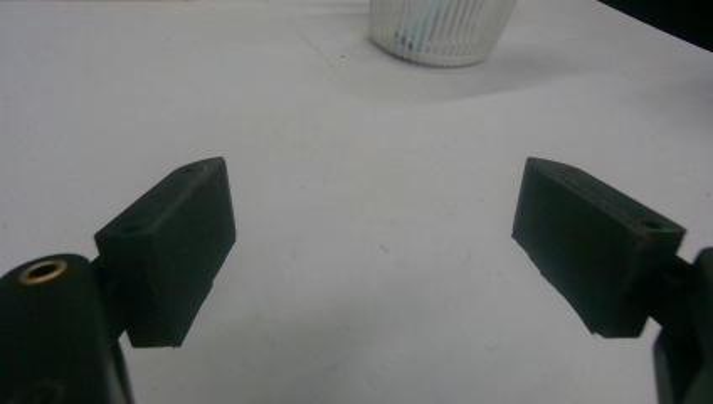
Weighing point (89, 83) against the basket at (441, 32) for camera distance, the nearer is point (89, 83).
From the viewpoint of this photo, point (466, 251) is 0.181 metres away.
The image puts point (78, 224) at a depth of 0.156 metres.
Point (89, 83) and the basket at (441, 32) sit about 0.254 metres from each other.
